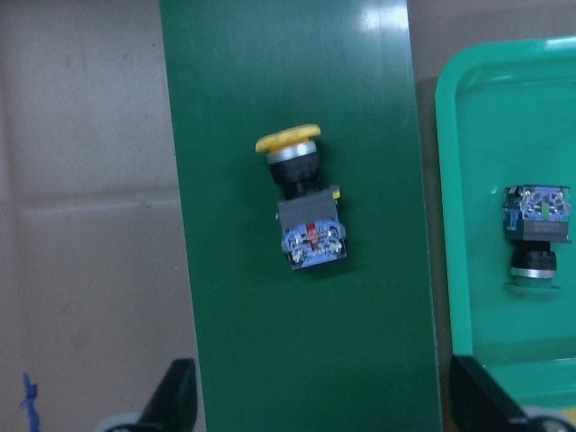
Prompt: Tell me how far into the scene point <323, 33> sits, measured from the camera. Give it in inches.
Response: 9.8 inches.

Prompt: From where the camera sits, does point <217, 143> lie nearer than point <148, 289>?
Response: Yes.

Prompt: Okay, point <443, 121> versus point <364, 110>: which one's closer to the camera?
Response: Point <364, 110>.

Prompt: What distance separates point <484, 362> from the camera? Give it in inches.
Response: 12.9 inches.

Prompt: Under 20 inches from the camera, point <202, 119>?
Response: Yes.

